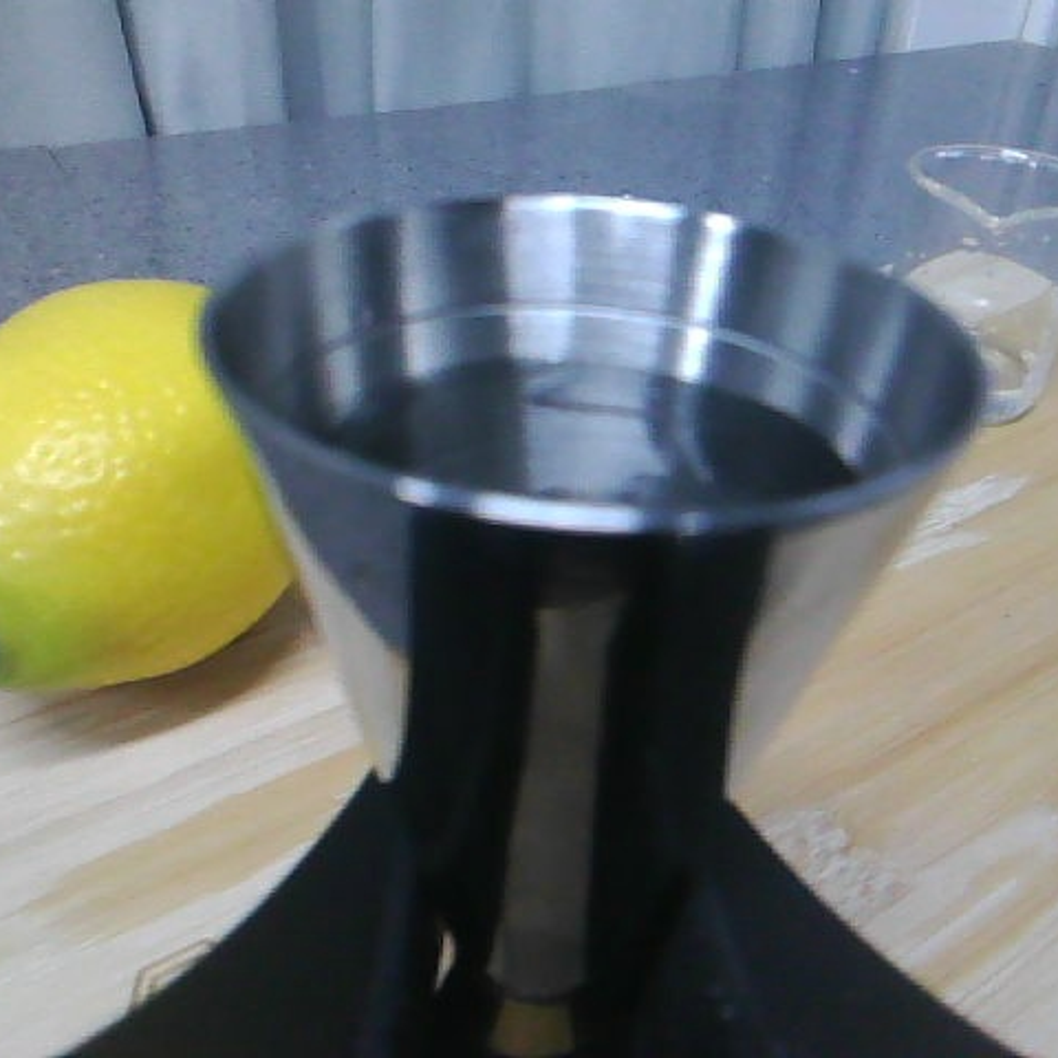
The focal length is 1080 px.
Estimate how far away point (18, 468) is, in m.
0.160
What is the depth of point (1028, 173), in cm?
29.0
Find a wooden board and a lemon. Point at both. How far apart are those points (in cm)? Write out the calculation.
Wooden board: pixel (1003, 781), depth ~ 19.0 cm
Lemon: pixel (87, 541), depth ~ 16.0 cm
Offset in the image plane ~ 15.3 cm
Depth offset = 19.0 - 16.0 = 3.0 cm
Total distance = sqrt(offset in the image plane**2 + depth offset**2) = sqrt(15.3**2 + 3.0**2) = 15.6 cm
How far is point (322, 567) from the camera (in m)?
0.062
